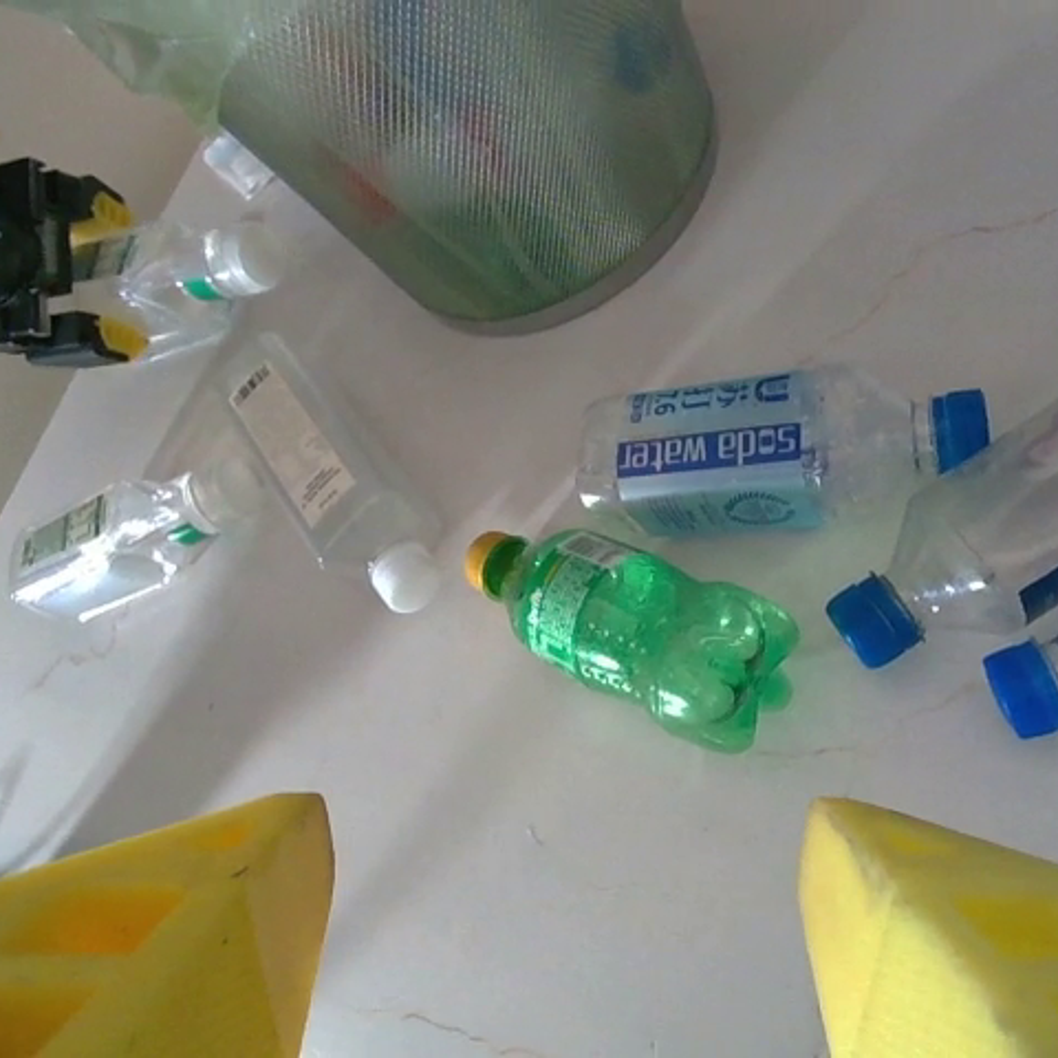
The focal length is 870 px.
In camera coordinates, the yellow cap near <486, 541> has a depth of 0.41m.
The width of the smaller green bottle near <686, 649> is 0.06m.
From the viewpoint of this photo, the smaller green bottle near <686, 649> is 0.32m away.
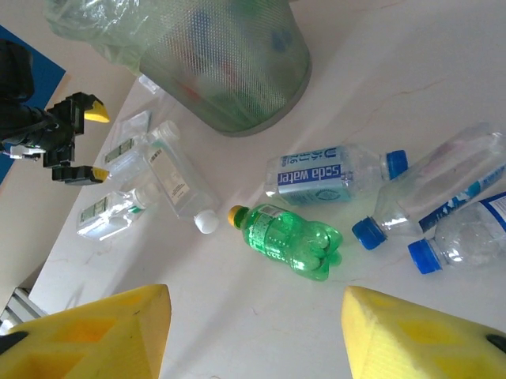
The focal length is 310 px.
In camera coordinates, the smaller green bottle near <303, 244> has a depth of 0.32m.
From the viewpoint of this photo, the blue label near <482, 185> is 0.28m away.
